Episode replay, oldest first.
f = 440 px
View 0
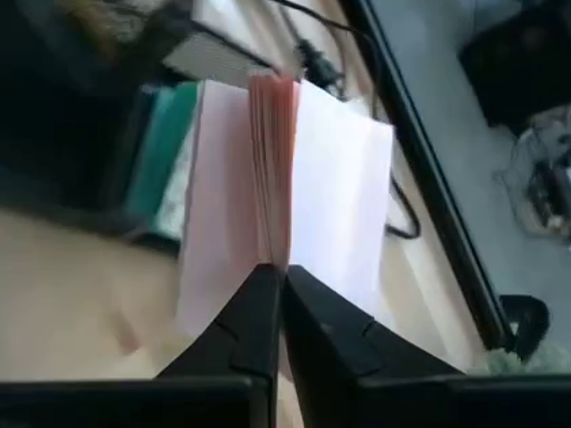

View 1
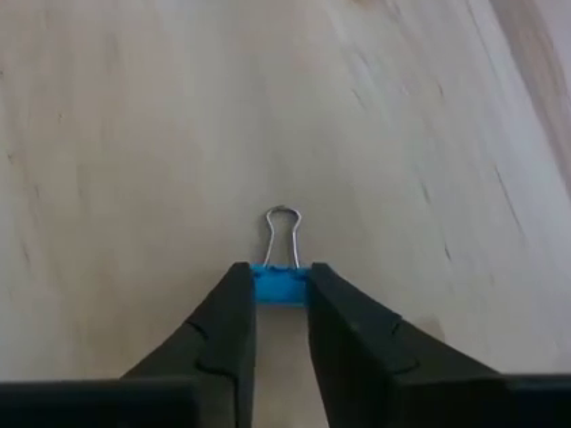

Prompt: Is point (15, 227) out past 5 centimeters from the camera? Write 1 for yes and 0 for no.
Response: 1

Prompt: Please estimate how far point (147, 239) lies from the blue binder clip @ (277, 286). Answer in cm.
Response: About 3.5 centimeters

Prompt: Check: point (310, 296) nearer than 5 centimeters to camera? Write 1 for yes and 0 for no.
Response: 0

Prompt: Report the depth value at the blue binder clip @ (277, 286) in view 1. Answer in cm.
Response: About 10.1 centimeters

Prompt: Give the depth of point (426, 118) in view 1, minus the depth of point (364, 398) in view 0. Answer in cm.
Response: 5.6 centimeters

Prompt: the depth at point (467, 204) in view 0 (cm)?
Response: About 214.5 centimeters

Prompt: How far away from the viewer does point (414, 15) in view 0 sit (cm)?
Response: About 220.4 centimeters

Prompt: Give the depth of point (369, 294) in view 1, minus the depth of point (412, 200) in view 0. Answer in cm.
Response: -26.7 centimeters

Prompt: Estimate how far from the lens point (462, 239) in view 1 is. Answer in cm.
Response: About 11.4 centimeters

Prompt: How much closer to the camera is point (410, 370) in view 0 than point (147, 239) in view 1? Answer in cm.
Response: 4.6 centimeters

